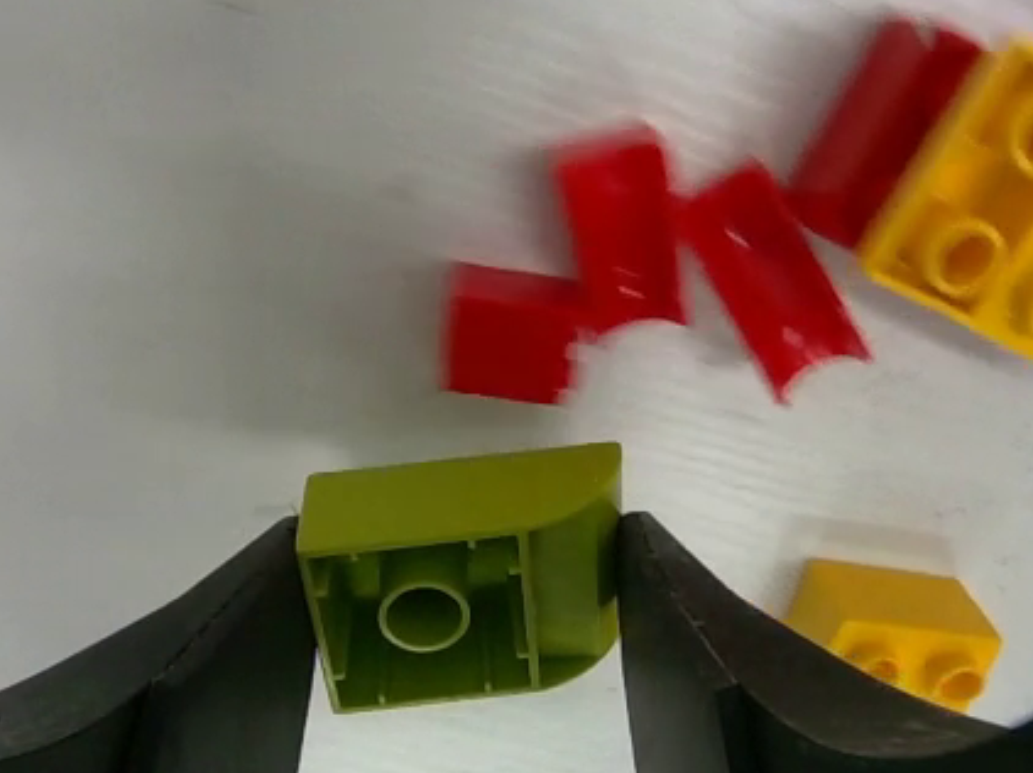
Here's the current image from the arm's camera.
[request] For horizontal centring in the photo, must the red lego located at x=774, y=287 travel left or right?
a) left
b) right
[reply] a
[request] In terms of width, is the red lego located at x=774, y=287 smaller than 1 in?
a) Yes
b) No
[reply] a
